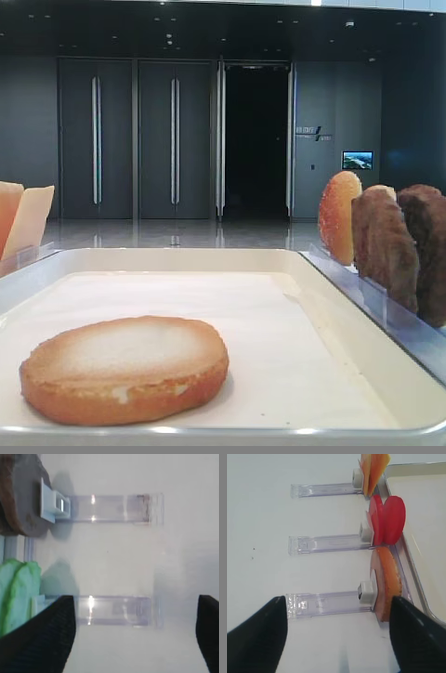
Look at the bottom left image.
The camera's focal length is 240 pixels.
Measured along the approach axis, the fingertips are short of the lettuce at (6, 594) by 8.1 centimetres.
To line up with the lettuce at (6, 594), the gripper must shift left.
